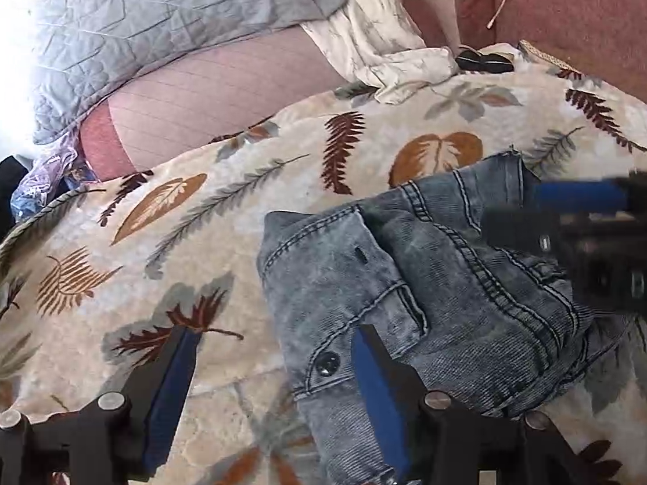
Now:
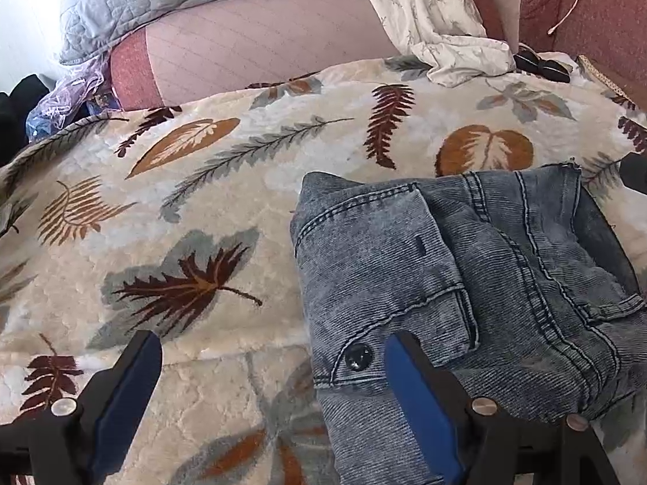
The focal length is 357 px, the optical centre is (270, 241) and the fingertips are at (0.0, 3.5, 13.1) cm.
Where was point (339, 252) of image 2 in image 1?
[295, 278]
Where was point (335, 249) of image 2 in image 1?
[292, 276]
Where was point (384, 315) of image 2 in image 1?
[342, 323]
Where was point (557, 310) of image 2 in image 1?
[506, 279]
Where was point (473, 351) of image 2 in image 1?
[424, 337]
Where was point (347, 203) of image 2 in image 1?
[299, 234]
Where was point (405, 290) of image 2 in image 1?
[355, 297]
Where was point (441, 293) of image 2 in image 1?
[385, 293]
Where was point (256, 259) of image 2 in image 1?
[234, 299]
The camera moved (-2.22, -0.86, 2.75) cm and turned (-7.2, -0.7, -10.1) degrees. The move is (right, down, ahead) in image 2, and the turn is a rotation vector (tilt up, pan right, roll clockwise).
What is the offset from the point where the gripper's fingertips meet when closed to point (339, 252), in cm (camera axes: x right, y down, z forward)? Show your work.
In image 1: (295, 278)
Lens distortion: small
Corrected for the turn = (295, 278) rotated by (7.2, 0.7, 10.1) degrees = (296, 237)
Disparity in x = 296 - 339 = -43 px
Pixels from centre = 296 - 270 = 26 px
Depth = (focal length · move right - pixels from centre · move ahead) / disparity = (357 · (-2.22) - 26 · 2.75) / (-43) = (-792.54 - 71.5) / (-43) = -864.04 / (-43) = 20.1 cm
Right of the camera = (x - centre x) · depth / focal length = (339 - 270) · 20.1 / 357 = 3.9 cm
Down from the camera = (y - centre y) · depth / focal length = (252 - 241) · 20.1 / 357 = 0.6 cm
Offset = (right, down, depth) - fingertips = (3.9, 0.6, 20.1) - (0.0, 3.5, 13.1) = (3.9, -2.9, 7.0) cm
If I closed now, would that point be between the fingertips? no
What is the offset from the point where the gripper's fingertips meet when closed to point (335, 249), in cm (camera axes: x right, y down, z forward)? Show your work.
In image 1: (292, 276)
Lens distortion: small
Corrected for the turn = (292, 276) rotated by (7.2, 0.7, 10.1) degrees = (294, 235)
Disparity in x = 294 - 335 = -41 px
Pixels from centre = 294 - 270 = 24 px
Depth = (focal length · move right - pixels from centre · move ahead) / disparity = (357 · (-2.22) - 24 · 2.75) / (-41) = (-792.54 - 66) / (-41) = -858.54 / (-41) = 20.9 cm
Right of the camera = (x - centre x) · depth / focal length = (335 - 270) · 20.9 / 357 = 3.8 cm
Down from the camera = (y - centre y) · depth / focal length = (249 - 241) · 20.9 / 357 = 0.5 cm
Offset = (right, down, depth) - fingertips = (3.8, 0.5, 20.9) - (0.0, 3.5, 13.1) = (3.8, -3.0, 7.8) cm
If I closed now, would that point be between the fingertips? no
